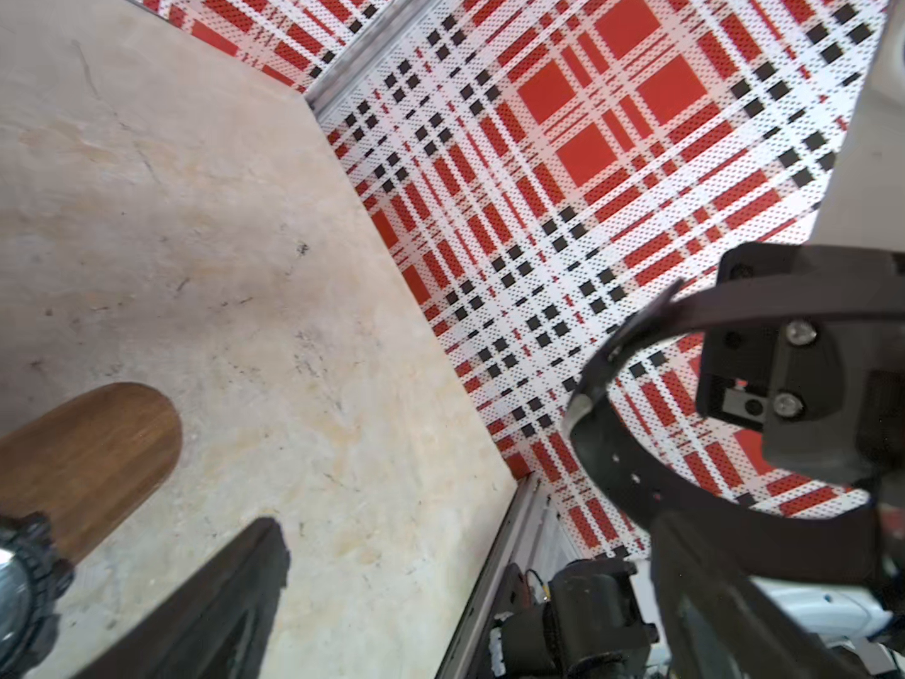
> Side of the stand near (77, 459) with respect to the end effector: left or right?
Left.
> what is distance of the stand to the camera
A rough figure will do.
About 16 centimeters.
